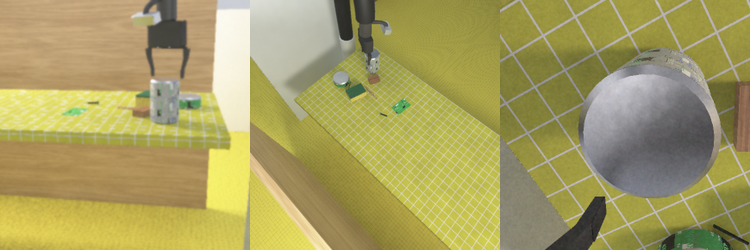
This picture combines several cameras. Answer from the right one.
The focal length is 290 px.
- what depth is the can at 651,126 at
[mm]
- Roughly 144 mm
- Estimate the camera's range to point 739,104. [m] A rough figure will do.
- Roughly 0.22 m
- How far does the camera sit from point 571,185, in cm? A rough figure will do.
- Roughly 30 cm
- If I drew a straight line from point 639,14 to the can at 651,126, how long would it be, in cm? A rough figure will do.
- Roughly 12 cm
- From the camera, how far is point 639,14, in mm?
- Roughly 231 mm
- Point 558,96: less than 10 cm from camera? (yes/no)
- No
